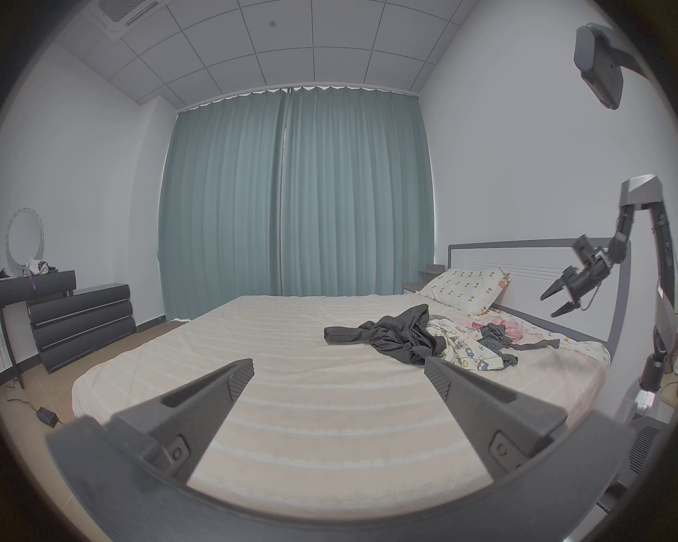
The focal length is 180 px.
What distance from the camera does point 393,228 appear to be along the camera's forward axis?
183.8cm

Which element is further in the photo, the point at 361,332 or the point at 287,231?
the point at 287,231

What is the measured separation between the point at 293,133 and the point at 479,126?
1.796 metres

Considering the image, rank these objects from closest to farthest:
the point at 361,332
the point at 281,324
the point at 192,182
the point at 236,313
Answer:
the point at 361,332
the point at 281,324
the point at 236,313
the point at 192,182

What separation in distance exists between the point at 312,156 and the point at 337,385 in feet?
6.542

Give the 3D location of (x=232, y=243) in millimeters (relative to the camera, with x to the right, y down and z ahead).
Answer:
(-1118, -285, 1764)

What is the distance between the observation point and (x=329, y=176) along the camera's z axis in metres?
1.753

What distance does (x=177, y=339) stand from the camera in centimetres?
63.4

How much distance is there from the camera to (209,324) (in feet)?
2.810

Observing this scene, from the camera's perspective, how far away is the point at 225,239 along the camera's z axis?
175.7 centimetres

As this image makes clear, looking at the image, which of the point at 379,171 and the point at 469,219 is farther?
the point at 379,171

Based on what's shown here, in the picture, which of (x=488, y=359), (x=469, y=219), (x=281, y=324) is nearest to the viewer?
(x=488, y=359)

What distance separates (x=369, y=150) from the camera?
1754mm

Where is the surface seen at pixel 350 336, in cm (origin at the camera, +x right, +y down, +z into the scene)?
(4.9, 25.6, 68.9)

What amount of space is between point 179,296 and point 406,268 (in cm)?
271.3

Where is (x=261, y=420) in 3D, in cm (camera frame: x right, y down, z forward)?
(-16.9, 33.1, 31.5)

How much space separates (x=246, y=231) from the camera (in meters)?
1.760

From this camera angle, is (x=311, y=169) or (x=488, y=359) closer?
(x=488, y=359)

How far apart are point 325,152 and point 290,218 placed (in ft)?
2.670

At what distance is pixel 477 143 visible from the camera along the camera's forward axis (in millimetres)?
1039

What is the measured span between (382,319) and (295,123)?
218.8cm

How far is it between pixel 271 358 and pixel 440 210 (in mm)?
1996

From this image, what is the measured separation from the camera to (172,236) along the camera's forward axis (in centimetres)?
170.9
